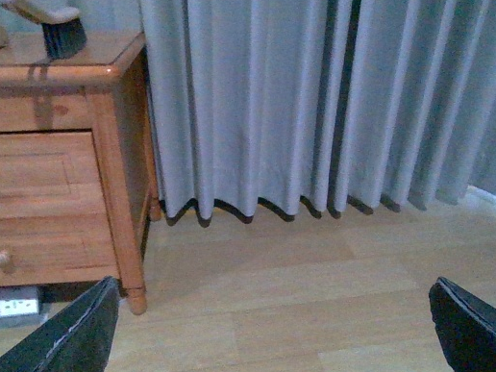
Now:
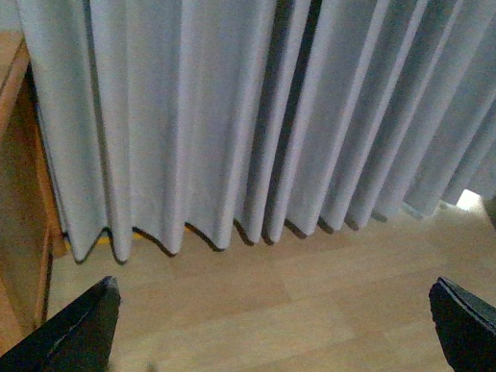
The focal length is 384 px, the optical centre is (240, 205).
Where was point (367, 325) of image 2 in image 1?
out of view
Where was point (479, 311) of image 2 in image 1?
on the gripper
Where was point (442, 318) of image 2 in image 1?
on the gripper
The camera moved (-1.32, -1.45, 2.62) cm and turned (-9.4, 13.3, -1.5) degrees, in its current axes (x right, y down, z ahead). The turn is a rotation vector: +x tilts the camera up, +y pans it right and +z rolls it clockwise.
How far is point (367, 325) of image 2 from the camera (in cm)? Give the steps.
In image 1: out of view, so can't triangulate
Depth ≈ 85.8 cm
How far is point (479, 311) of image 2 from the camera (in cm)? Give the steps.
In image 1: it moves with the camera, so can't triangulate
Depth ≈ 8.4 cm
